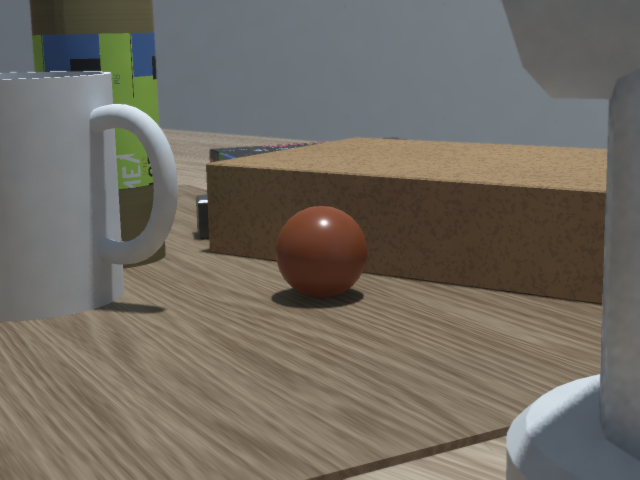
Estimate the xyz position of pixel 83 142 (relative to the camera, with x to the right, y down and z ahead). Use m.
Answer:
(-0.098, -0.040, 0.431)

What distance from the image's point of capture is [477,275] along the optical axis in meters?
0.46

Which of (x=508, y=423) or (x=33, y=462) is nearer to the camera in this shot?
(x=33, y=462)

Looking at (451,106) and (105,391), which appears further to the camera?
(451,106)

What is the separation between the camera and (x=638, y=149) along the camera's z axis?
0.19 metres

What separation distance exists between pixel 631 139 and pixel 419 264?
28.9cm

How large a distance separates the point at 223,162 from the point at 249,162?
1.4cm

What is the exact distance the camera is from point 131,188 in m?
0.52

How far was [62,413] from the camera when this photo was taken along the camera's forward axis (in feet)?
1.06

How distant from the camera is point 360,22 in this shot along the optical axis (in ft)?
11.55

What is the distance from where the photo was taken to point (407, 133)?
3499mm

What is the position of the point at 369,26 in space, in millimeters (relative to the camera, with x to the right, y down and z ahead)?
(166, -717, 3506)

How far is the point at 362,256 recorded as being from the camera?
17.45 inches

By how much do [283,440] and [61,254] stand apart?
17.2cm

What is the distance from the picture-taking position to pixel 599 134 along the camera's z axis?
3.14 m

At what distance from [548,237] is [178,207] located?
32.4cm

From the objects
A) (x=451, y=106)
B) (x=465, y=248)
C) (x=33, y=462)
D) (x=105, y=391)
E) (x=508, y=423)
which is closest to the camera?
(x=33, y=462)
